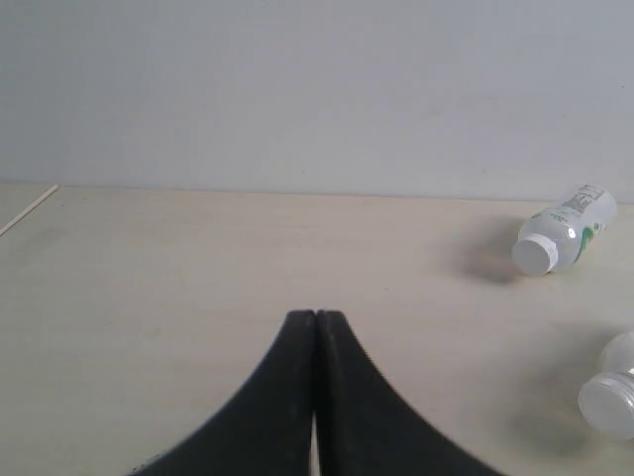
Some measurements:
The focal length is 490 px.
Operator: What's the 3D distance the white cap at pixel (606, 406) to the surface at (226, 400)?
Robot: 26.4 cm
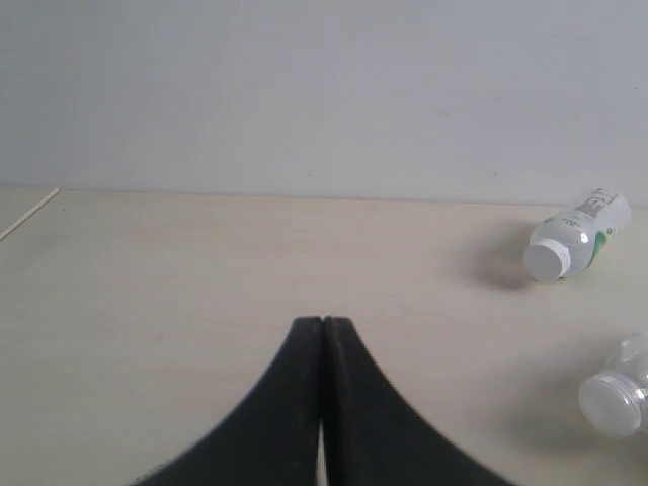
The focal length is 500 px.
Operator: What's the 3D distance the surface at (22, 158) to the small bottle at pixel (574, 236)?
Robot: 69.8 cm
